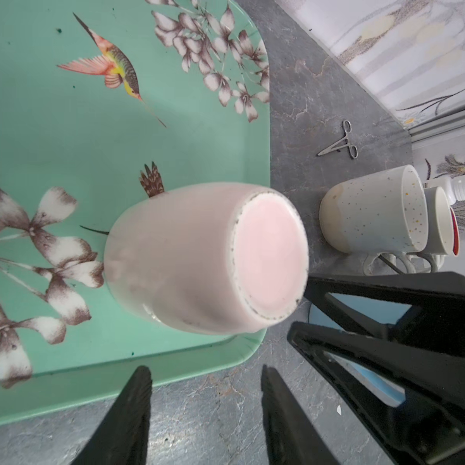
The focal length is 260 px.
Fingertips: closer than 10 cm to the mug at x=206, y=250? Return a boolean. true
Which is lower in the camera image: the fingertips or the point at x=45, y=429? the point at x=45, y=429
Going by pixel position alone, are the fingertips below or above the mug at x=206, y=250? below
